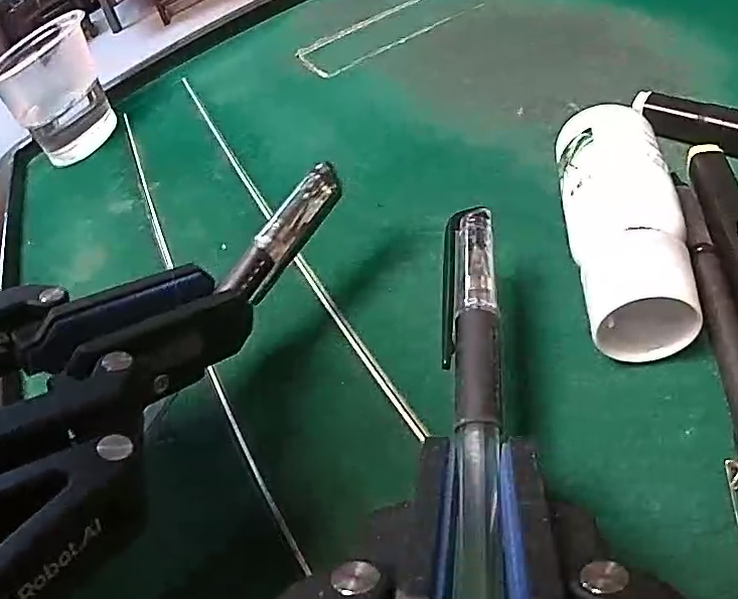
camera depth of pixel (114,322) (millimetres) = 148
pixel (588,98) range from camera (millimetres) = 240
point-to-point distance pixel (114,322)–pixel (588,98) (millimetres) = 203
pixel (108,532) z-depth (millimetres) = 98
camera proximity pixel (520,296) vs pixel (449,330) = pixel (449,330)
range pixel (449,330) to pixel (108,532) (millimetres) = 93
